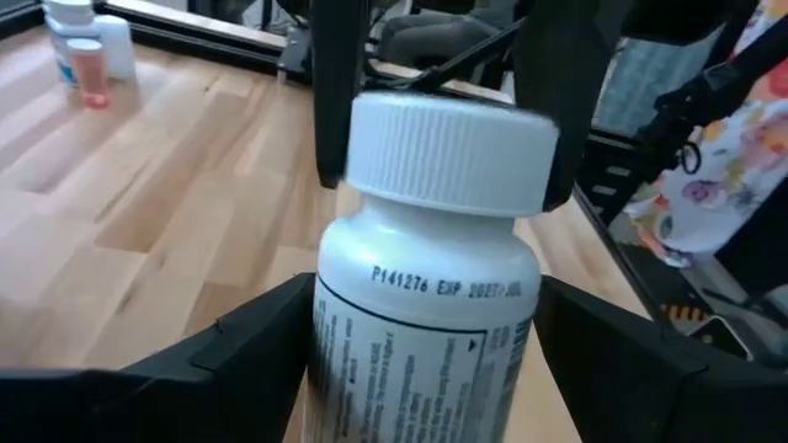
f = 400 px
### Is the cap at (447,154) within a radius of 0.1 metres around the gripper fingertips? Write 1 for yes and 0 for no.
1

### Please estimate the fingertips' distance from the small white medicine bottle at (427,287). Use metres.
0.035

